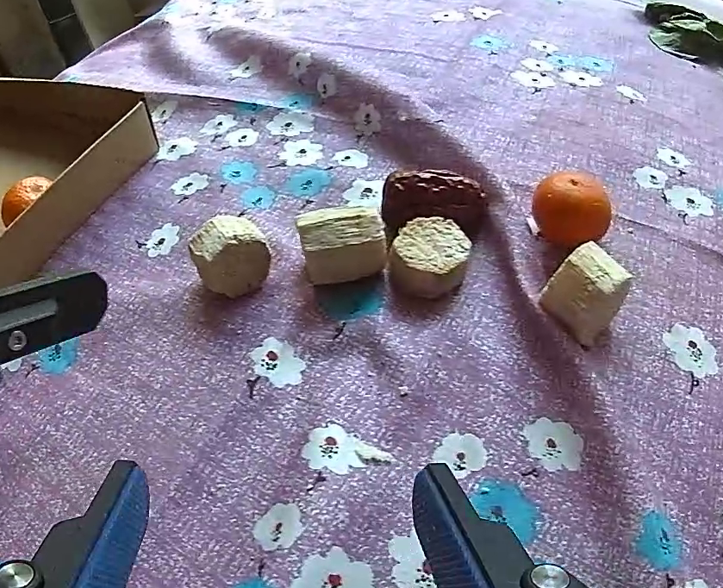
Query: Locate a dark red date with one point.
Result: (433, 197)
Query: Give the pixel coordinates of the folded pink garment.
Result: no folded pink garment visible
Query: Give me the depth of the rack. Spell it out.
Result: not in this picture
